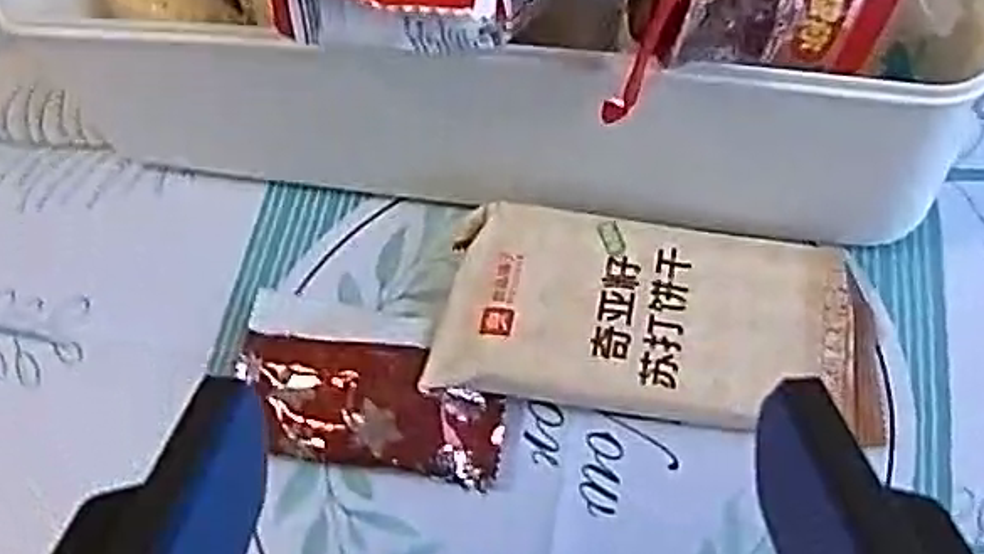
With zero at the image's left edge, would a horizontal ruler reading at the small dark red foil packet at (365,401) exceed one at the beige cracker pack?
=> No.
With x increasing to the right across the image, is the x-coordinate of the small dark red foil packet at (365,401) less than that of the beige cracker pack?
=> Yes.
